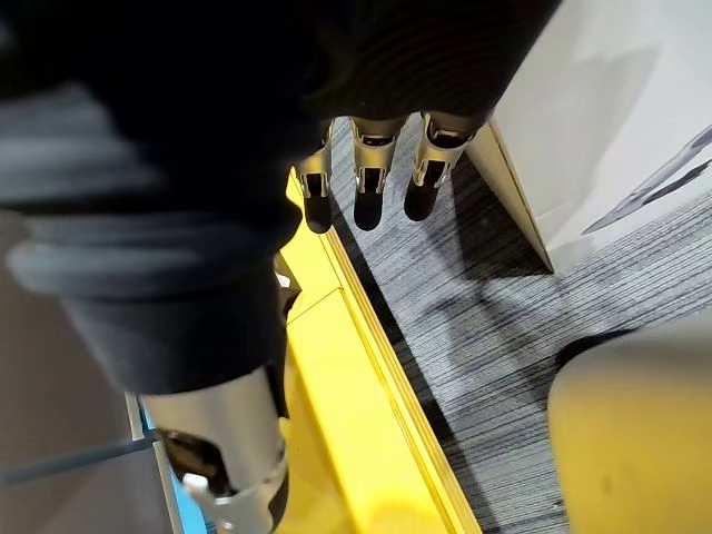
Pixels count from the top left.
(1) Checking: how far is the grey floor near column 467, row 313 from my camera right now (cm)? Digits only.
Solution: 56.5
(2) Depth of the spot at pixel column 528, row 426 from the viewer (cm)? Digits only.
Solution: 51.2
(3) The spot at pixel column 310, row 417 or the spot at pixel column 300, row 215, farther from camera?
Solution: spot at pixel column 310, row 417
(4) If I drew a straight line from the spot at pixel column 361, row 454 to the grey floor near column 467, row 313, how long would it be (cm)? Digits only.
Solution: 28.5
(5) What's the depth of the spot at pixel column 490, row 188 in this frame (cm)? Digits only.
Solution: 55.5
